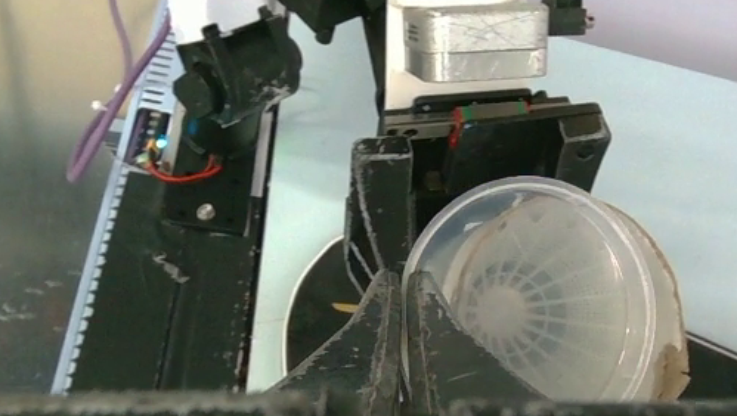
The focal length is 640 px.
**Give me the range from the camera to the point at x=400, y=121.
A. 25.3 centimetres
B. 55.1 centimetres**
A

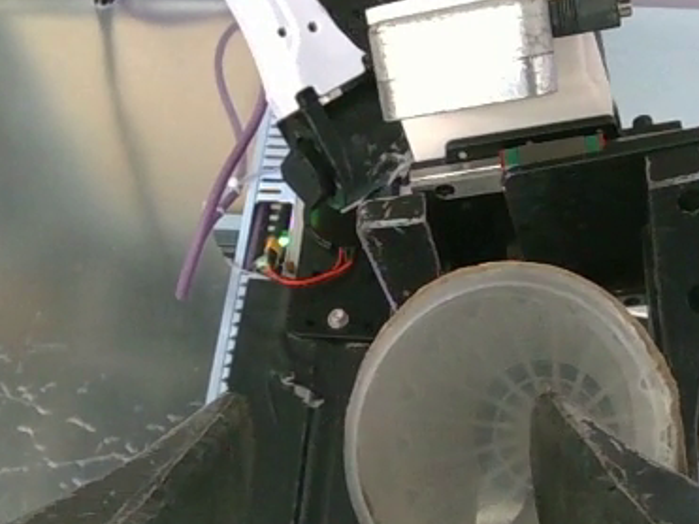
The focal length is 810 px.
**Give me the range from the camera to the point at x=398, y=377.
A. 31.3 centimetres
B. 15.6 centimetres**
B

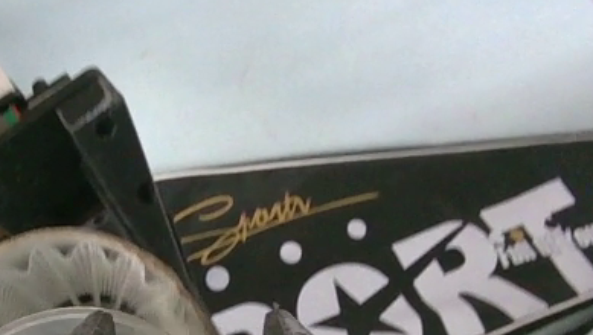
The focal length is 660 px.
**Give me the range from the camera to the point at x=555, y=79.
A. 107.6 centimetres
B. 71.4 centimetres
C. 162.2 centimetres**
B

